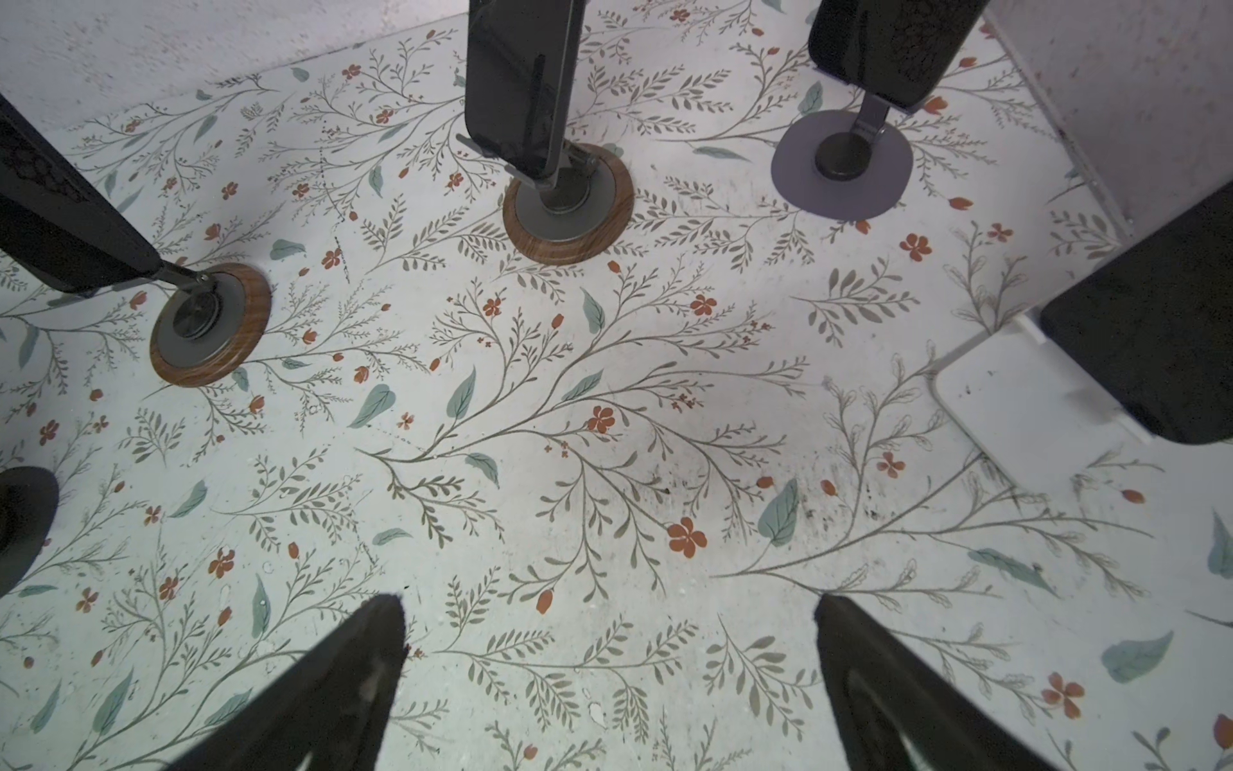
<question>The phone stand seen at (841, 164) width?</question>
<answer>About 3 in</answer>
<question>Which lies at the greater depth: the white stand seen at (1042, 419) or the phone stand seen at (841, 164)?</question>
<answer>The phone stand</answer>
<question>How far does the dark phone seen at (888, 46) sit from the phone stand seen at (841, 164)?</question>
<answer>About 3 in</answer>
